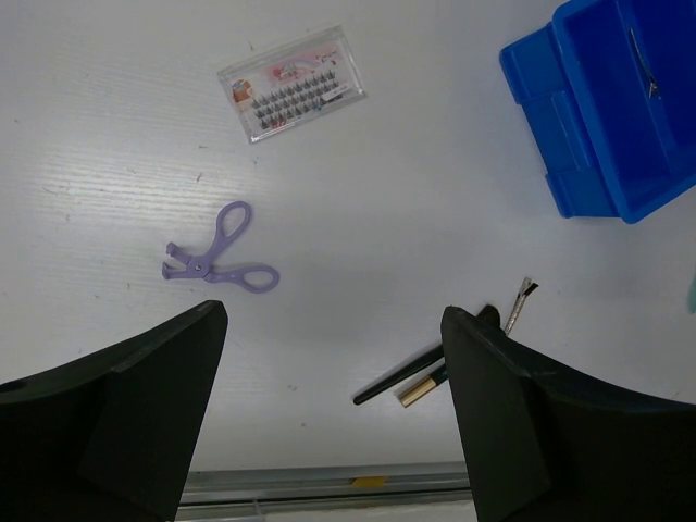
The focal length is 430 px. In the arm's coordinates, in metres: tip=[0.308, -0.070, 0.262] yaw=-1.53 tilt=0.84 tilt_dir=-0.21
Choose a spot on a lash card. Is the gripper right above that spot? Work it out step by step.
Lash card: pixel (290, 86)
Going straight down, the gripper lands at: (270, 263)
Offset right in the image ≈ 0.018 m
Offset up in the image ≈ 0.157 m
Image right, in the arm's axes = (cos(yaw), sin(yaw)) = (cos(-1.53), sin(-1.53)) = (0.041, -0.999)
Image up, in the arm's axes = (-sin(yaw), cos(yaw)) = (0.999, 0.041)
Move = offset right × image right + offset up × image up = 0.018 × (0.041, -0.999) + 0.157 × (0.999, 0.041) = (0.158, -0.012) m
Target = tip + move = (0.308, -0.070) + (0.158, -0.012) = (0.466, -0.082) m
Distance to move = √(0.158² + (-0.012)²) = 0.158 m
Lined up (within 0.02 m)? 0.158 ≥ 0.02, so no
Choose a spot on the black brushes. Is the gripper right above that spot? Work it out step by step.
Black brushes: pixel (390, 382)
Going straight down, the gripper lands at: (270, 263)
Offset right in the image ≈ 0.118 m
Offset up in the image ≈ -0.121 m
Image right, in the arm's axes = (cos(yaw), sin(yaw)) = (cos(-1.53), sin(-1.53)) = (0.041, -0.999)
Image up, in the arm's axes = (-sin(yaw), cos(yaw)) = (0.999, 0.041)
Move = offset right × image right + offset up × image up = 0.118 × (0.041, -0.999) + (-0.121) × (0.999, 0.041) = (-0.116, -0.123) m
Target = tip + move = (0.308, -0.070) + (-0.116, -0.123) = (0.192, -0.193) m
Distance to move = √((-0.116)² + (-0.123)²) = 0.169 m
Lined up (within 0.02 m)? 0.169 ≥ 0.02, so no
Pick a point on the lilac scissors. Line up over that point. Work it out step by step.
Lilac scissors: pixel (199, 266)
Going straight down, the gripper lands at: (270, 263)
Offset right in the image ≈ -0.061 m
Offset up in the image ≈ -0.002 m
Image right, in the arm's axes = (cos(yaw), sin(yaw)) = (cos(-1.53), sin(-1.53)) = (0.041, -0.999)
Image up, in the arm's axes = (-sin(yaw), cos(yaw)) = (0.999, 0.041)
Move = offset right × image right + offset up × image up = -0.061 × (0.041, -0.999) + (-0.002) × (0.999, 0.041) = (-0.004, 0.061) m
Target = tip + move = (0.308, -0.070) + (-0.004, 0.061) = (0.304, -0.009) m
Distance to move = √((-0.004)² + 0.061²) = 0.061 m
Lined up to begin with (within 0.02 m)? 0.061 ≥ 0.02, so no
